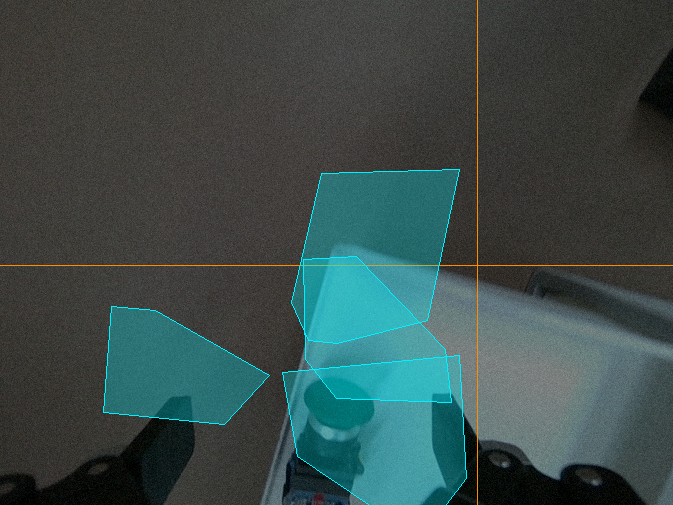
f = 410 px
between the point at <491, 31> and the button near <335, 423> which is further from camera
The point at <491, 31>.
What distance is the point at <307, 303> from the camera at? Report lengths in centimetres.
Somewhere near 31.5 centimetres.
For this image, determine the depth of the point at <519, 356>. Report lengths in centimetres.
Approximately 24.2 centimetres.
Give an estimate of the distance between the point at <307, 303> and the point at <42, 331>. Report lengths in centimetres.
roughly 20.7 centimetres
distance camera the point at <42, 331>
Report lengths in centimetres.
Maybe 31.3 centimetres.
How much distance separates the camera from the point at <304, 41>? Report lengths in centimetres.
Looks like 27.5 centimetres.
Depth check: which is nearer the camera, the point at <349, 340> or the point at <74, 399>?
The point at <349, 340>, it seems.
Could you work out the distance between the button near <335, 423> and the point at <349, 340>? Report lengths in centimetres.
Looks like 4.4 centimetres.
